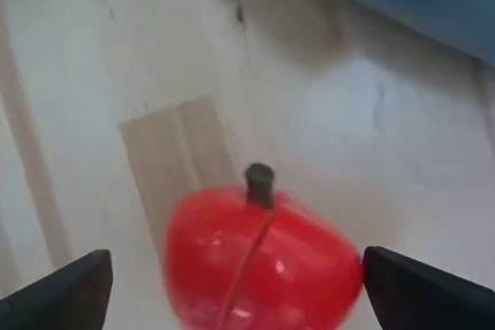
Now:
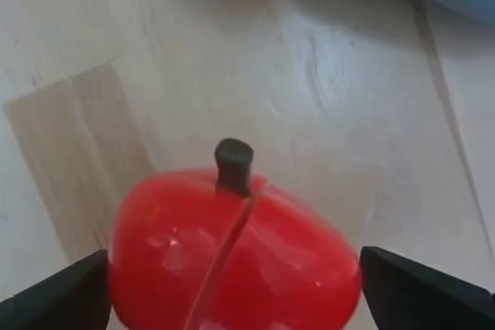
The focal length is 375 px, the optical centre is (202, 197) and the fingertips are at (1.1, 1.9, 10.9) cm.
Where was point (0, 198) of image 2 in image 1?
[107, 197]
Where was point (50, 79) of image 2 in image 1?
[159, 105]
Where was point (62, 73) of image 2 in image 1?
[169, 100]
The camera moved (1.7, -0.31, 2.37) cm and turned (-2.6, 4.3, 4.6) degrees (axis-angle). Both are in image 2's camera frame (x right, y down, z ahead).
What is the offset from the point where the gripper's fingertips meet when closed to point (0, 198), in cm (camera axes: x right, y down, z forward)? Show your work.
In image 1: (107, 197)
Lens distortion: small
Corrected for the turn = (107, 197) rotated by (2.6, -4.3, -4.6) degrees = (76, 189)
Parallax in x = 76 - 0 = 76 px
Pixels from centre = 76 - 202 = -126 px
Depth = (focal length * move right - pixels from centre * move ahead) / parallax = (375 * 1.7 - (-126) * 2.37) / 76 = (637.5 - (-298.62)) / 76 = 936.12 / 76 = 12.3 cm
Right of the camera = (x - centre x) * depth / focal length = (0 - 202) * 12.3 / 375 = -6.6 cm
Down from the camera = (y - centre y) * depth / focal length = (198 - 197) * 12.3 / 375 = 0.0 cm
From the fingertips = (right, down, depth) - fingertips = (-6.6, 0.0, 12.3) - (1.1, 1.9, 10.9) = (-7.7, -1.9, 1.4) cm
Would the fingertips close on that exact spot? no
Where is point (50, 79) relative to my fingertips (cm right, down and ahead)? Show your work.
In image 1: (159, 105)
Lens distortion: small
Corrected for the turn = (159, 105) rotated by (2.6, -4.3, -4.6) degrees = (121, 90)
Parallax in x = 121 - 50 = 71 px
Pixels from centre = 121 - 202 = -81 px
Depth = (focal length * move right - pixels from centre * move ahead) / parallax = (375 * 1.7 - (-81) * 2.37) / 71 = (637.5 - (-191.97)) / 71 = 829.47 / 71 = 11.7 cm
Right of the camera = (x - centre x) * depth / focal length = (50 - 202) * 11.7 / 375 = -4.7 cm
Down from the camera = (y - centre y) * depth / focal length = (79 - 197) * 11.7 / 375 = -3.7 cm
From the fingertips = (right, down, depth) - fingertips = (-4.7, -3.7, 11.7) - (1.1, 1.9, 10.9) = (-5.8, -5.6, 0.8) cm
Would the fingertips close on that exact spot? no
